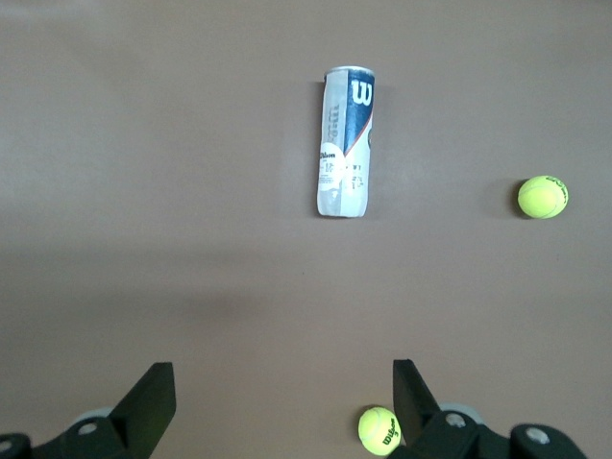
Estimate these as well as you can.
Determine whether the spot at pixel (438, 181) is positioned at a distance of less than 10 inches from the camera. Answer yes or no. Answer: No.
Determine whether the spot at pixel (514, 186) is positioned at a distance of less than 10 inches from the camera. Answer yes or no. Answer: No.
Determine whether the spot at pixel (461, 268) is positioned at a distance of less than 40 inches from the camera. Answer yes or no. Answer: Yes.
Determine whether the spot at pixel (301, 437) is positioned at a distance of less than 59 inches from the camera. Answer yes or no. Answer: Yes.
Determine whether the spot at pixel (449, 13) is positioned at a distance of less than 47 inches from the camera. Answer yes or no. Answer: Yes.
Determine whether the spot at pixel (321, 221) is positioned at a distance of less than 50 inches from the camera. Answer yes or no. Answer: Yes.
